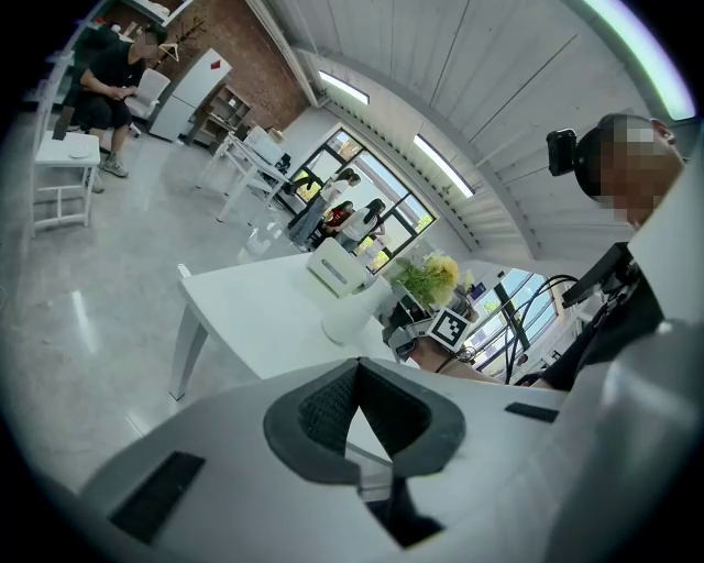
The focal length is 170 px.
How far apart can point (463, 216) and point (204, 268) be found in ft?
14.82

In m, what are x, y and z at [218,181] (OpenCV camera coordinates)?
(-2.113, -1.488, 1.914)

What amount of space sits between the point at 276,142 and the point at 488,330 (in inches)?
215.55

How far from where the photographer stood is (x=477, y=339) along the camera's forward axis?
3480 mm

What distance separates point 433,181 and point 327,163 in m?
2.59

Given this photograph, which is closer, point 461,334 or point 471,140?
point 461,334

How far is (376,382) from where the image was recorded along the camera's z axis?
3.32 inches

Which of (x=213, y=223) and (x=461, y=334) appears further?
(x=213, y=223)

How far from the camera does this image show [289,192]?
11.127 feet

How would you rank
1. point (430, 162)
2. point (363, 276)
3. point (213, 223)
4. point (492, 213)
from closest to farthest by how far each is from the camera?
point (363, 276) → point (213, 223) → point (492, 213) → point (430, 162)

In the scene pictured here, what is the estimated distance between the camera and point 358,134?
339.3 centimetres

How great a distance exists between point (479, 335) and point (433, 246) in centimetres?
253.2

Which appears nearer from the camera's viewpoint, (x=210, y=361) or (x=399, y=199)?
(x=210, y=361)

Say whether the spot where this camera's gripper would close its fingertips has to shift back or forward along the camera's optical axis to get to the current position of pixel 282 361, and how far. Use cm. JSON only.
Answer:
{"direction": "forward", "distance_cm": 15.2}

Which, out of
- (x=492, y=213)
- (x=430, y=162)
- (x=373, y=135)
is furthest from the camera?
(x=373, y=135)

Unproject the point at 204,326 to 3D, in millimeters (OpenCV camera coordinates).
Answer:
(-237, 75, 201)

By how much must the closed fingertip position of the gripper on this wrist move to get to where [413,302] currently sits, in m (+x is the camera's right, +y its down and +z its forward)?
(0.116, 0.000, 0.233)

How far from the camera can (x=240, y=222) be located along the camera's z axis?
1.89 metres

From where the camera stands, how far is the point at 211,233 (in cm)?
134.6

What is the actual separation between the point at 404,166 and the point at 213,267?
13.495ft

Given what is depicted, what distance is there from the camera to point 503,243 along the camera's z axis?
104.05 inches

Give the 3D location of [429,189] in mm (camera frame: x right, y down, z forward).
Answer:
(1744, -2079, 3437)

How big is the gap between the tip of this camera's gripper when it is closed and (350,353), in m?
0.36

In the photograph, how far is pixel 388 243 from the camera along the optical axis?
3698mm

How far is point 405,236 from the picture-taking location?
3.85m

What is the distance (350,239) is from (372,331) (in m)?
2.29

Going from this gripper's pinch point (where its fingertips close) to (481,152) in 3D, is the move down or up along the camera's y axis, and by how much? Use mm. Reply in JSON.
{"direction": "up", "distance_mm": 1697}
